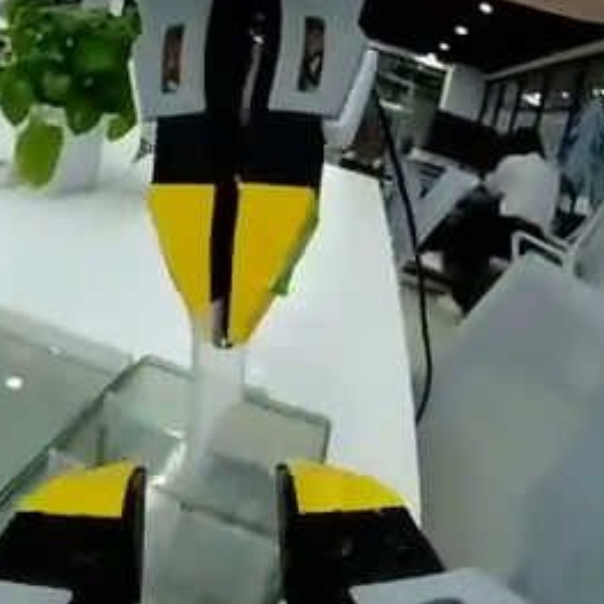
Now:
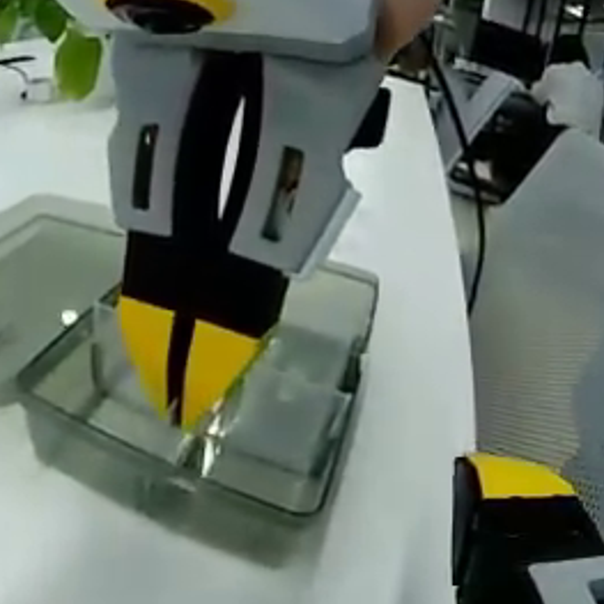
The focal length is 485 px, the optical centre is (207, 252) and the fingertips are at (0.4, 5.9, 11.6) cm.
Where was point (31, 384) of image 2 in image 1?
out of view
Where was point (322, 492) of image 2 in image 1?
out of view
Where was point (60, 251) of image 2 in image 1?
[13, 374]
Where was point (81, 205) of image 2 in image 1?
[35, 322]
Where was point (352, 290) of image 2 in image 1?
[297, 430]
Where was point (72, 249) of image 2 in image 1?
[25, 372]
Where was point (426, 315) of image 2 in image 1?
[371, 441]
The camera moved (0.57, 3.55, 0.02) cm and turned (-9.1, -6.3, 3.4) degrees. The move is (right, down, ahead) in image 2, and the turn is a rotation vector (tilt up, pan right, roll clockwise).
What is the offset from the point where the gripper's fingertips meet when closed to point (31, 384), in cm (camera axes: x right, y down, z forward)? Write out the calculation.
Same point in image 1: out of view, so can't triangulate
Depth ≈ 17.0 cm
Right of the camera ≈ -6.7 cm
Down from the camera ≈ 5.0 cm
From the fingertips = (right, down, depth) − fingertips = (-6.7, 5.0, 17.0) − (0.4, 5.9, 11.6) = (-7.1, -0.9, 5.4) cm
Is that point where the fingertips would close? no
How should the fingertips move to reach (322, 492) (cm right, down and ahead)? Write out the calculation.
Same point in image 1: out of view, so can't triangulate
Depth ≈ 13.5 cm
Right of the camera ≈ 3.6 cm
Down from the camera ≈ 7.5 cm
From the fingertips = (right, down, depth) − fingertips = (3.6, 7.5, 13.5) − (0.4, 5.9, 11.6) = (3.2, 1.6, 1.9) cm
Is that point where the fingertips would close? no
